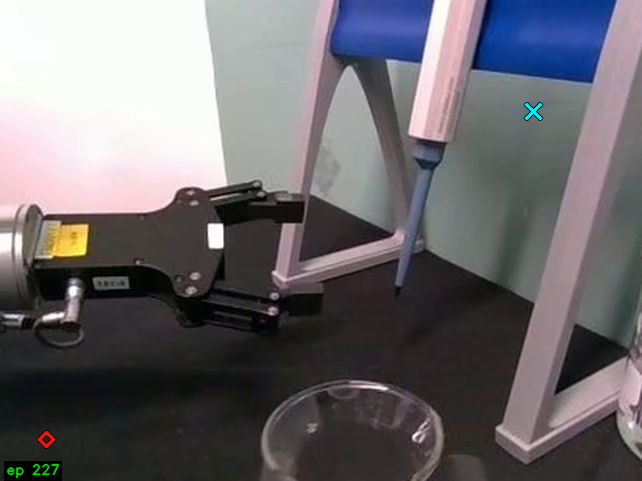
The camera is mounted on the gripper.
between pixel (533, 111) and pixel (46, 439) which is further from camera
Pixel (533, 111)
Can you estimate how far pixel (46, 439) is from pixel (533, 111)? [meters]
~0.420m
